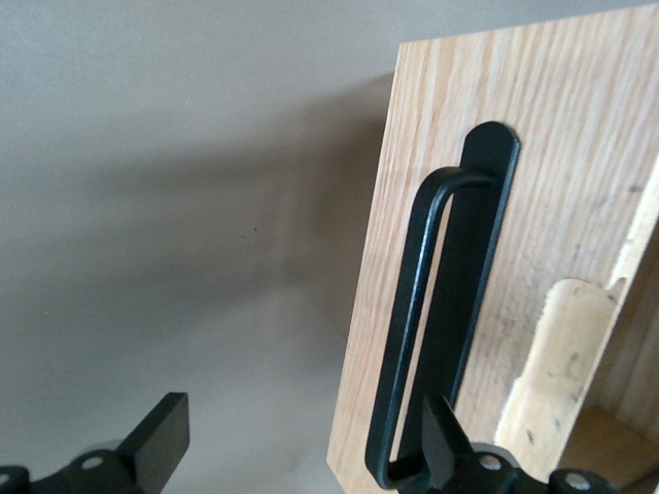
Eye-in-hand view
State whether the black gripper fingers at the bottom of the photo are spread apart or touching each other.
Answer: The gripper fingers are spread apart.
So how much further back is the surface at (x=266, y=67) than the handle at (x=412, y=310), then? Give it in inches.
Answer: ~6.1 inches
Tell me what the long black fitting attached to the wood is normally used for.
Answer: It is a handle, normally gripped by hand to pull or push something like a door open or closed.
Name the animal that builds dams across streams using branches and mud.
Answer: The beaver
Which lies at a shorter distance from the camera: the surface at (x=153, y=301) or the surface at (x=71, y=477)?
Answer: The surface at (x=71, y=477)
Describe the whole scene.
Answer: A black pull handle is mounted on a light wooden piece with visible grain and a recess cut into its edge. Behind it is a plain grey surface with soft shadows. Two black gripper fingers reach in from the bottom of the picture.
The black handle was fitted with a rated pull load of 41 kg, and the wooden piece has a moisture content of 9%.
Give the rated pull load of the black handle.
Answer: The black handle's rated pull load is 41 kg.
